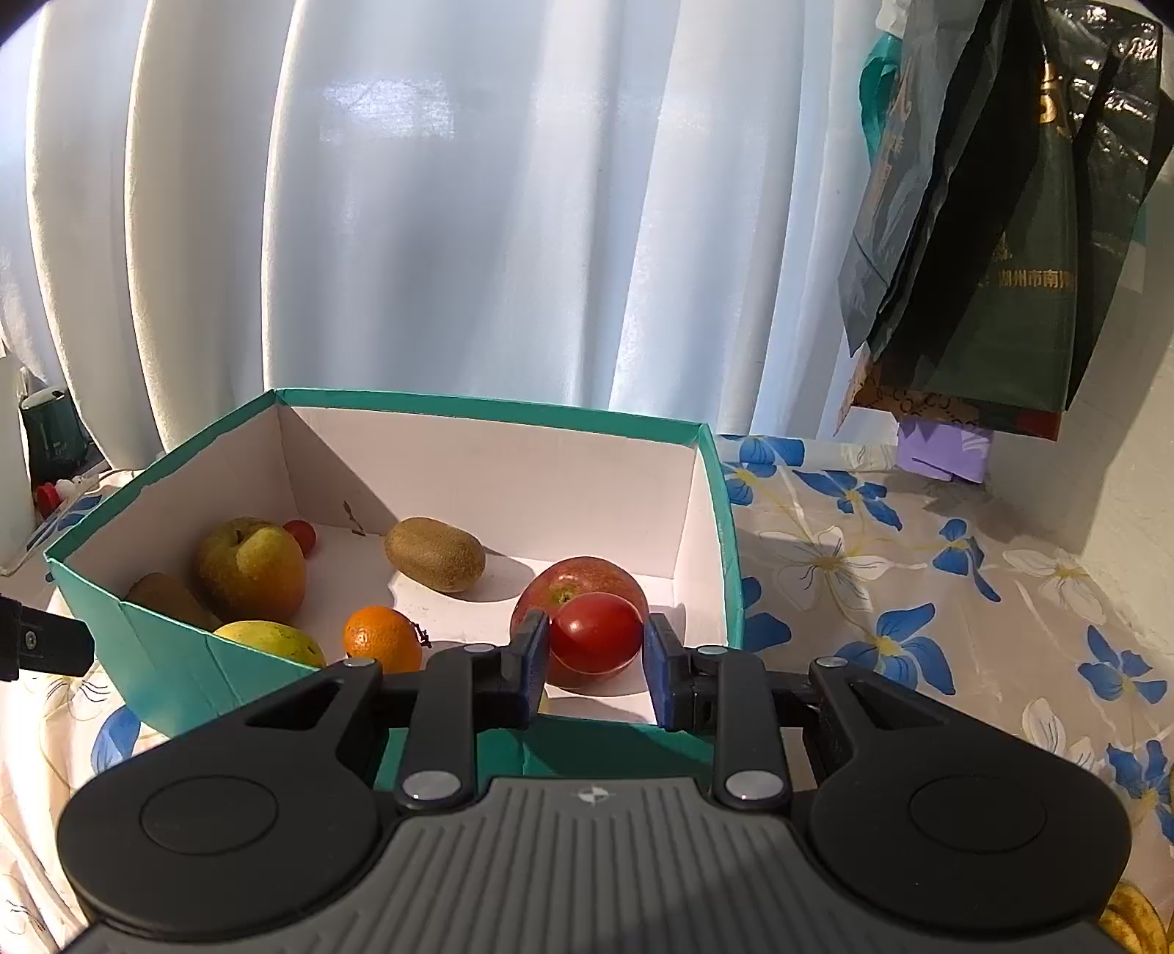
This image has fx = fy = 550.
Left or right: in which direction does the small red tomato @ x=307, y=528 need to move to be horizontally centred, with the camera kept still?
right
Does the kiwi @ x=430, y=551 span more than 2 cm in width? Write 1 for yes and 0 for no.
1
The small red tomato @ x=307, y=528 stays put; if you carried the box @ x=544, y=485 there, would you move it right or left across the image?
left
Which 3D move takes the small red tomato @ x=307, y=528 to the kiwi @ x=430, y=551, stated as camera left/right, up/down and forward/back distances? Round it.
right by 10 cm, down by 1 cm, back by 3 cm
